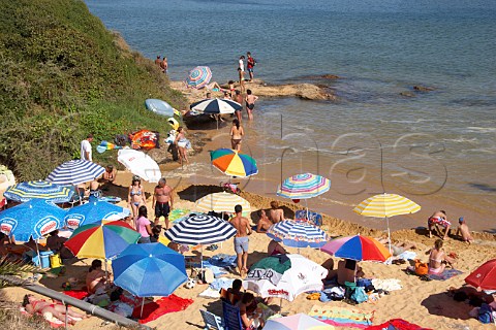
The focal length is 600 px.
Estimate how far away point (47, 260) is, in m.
12.008
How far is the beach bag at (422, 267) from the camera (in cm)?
1202.3
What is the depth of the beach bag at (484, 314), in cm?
1014.8
